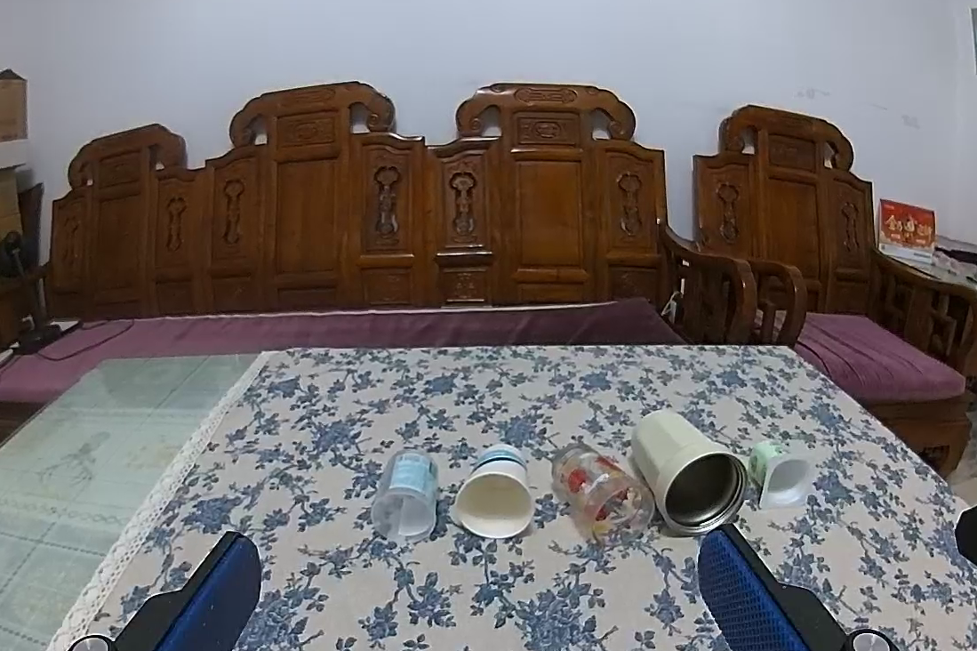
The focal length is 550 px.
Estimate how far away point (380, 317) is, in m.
1.44
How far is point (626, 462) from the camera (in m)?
0.61
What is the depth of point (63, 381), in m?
1.06
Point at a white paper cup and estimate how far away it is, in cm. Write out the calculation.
Position in the image: (493, 503)
Edges: (468, 477), (533, 510)
Span in the image = √((533 - 468)² + (510 - 477)²) = 73 px
Real span ≈ 6.7 cm
Depth = focal length · real span / span in the image = 550 · 6.7 / 73 = 50.5 cm
